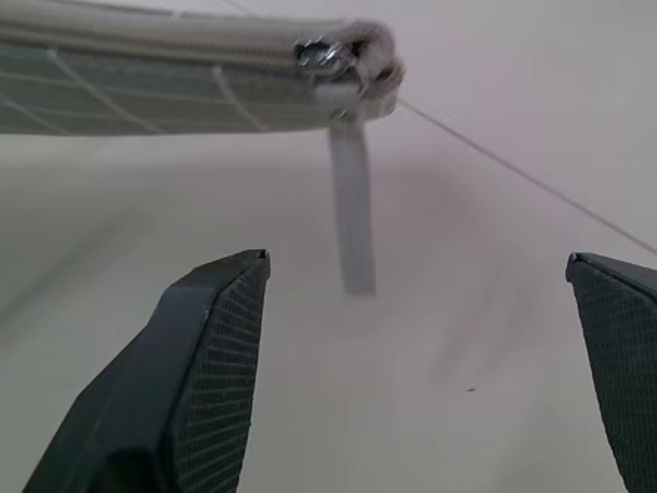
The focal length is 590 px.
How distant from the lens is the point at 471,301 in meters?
0.21

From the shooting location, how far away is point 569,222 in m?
0.24

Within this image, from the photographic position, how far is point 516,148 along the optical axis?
0.912 ft

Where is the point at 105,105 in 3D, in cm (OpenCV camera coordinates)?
(-5.7, -3.6, 15.4)

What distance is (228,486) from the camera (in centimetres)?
7.8

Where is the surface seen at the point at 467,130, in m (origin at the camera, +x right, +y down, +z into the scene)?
(0.070, -0.058, 0.288)

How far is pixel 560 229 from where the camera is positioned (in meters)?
0.24

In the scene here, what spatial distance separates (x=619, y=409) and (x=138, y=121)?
13.7 cm

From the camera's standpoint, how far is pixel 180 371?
0.215ft

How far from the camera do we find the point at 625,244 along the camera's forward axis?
235mm

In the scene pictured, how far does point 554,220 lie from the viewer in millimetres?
245

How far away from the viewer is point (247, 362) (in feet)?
0.29

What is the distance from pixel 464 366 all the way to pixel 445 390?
12 millimetres

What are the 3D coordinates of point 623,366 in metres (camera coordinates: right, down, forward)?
(0.041, 0.017, 0.079)

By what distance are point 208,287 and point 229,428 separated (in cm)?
1.9
